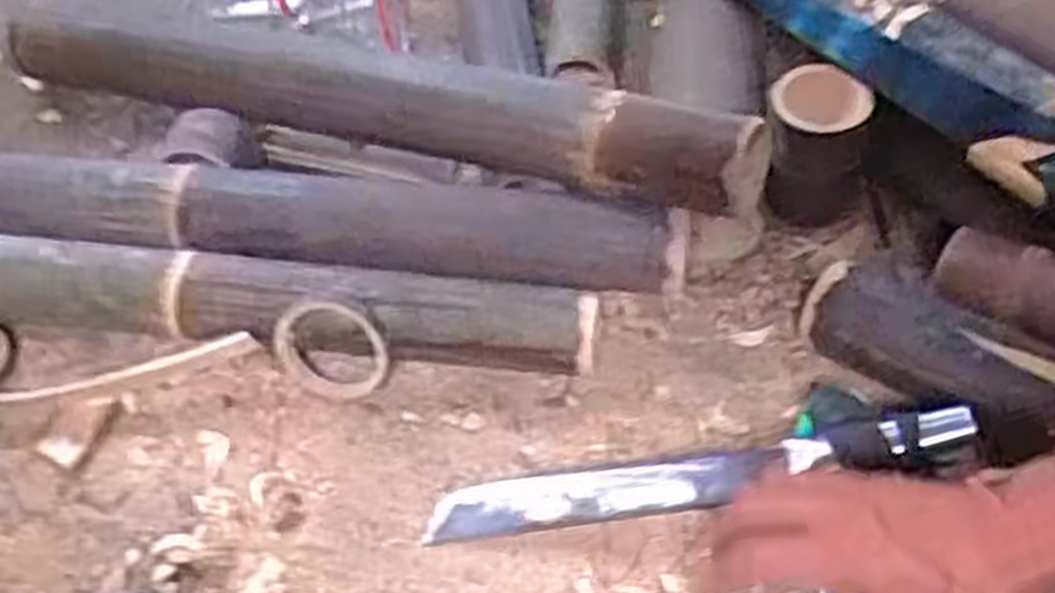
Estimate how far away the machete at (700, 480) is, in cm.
65.5
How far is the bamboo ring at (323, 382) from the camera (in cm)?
70.3
